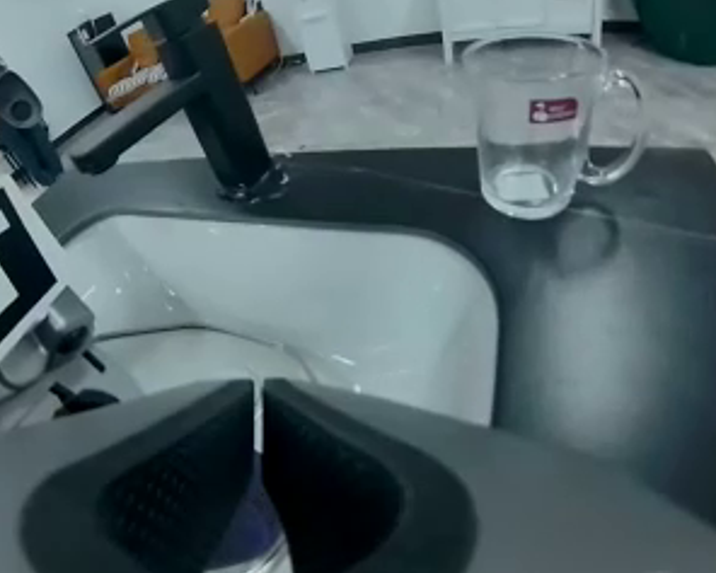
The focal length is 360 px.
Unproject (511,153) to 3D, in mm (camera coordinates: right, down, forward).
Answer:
(97, -76, 214)

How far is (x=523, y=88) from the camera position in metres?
0.17

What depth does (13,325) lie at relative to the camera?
4.06 inches

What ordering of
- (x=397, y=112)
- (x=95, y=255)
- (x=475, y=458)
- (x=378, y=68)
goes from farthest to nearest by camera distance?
(x=378, y=68) → (x=397, y=112) → (x=95, y=255) → (x=475, y=458)

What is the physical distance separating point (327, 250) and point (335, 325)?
77 millimetres

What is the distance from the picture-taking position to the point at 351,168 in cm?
31.8

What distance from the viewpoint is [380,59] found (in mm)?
2405

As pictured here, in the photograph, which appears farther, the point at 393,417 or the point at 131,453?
the point at 393,417

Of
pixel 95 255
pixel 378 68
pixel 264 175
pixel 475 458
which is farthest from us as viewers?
pixel 378 68

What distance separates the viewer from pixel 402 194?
28.6 centimetres

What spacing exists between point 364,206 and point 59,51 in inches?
176.78

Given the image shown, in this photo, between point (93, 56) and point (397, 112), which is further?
point (93, 56)

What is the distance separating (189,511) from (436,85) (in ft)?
7.64

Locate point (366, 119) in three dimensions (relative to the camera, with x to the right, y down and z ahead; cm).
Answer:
(7.7, -90.9, 189.8)

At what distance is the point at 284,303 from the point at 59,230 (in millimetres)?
306

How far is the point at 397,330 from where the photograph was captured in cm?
31.0

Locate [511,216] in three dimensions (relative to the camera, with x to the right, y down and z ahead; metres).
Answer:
(0.108, -0.045, 0.254)

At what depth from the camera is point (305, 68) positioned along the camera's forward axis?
259.0cm

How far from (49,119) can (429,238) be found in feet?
14.42

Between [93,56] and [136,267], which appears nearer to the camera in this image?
[136,267]

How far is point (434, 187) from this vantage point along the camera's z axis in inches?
11.18

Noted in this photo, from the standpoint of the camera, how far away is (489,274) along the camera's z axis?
232mm

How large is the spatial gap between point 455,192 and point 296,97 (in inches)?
93.19
